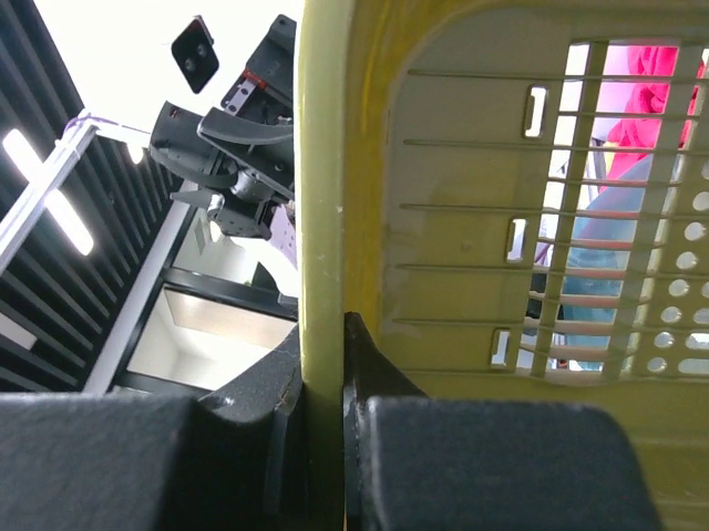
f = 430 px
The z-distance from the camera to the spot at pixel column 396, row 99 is 196 mm.
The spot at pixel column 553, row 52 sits 193 mm from the camera.
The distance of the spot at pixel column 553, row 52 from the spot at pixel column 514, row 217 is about 76 mm.
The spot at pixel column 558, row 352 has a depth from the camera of 237 mm.
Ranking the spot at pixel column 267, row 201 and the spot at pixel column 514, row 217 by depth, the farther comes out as the spot at pixel column 267, row 201.
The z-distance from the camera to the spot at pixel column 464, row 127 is 201 mm.
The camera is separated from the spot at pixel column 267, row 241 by 523 mm.
